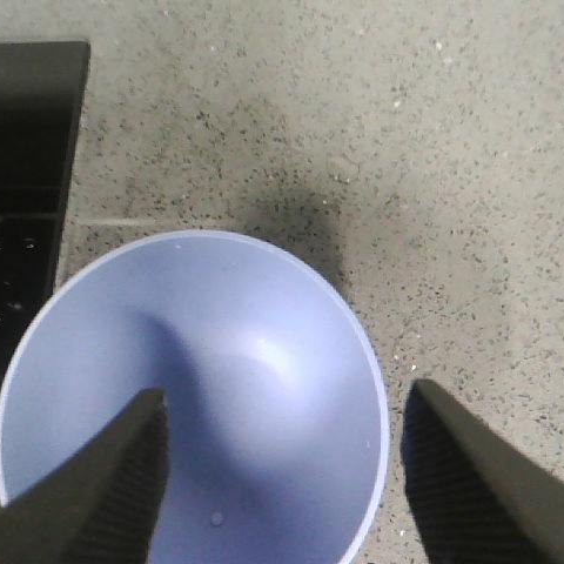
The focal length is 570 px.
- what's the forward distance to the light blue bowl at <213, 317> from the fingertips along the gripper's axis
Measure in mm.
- 158mm.
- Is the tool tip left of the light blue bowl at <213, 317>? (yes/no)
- No.
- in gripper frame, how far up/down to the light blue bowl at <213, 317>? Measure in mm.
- Down by 50mm.
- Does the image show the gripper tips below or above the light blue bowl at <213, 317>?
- Below.
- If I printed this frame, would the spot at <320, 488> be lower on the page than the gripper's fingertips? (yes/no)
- Yes.
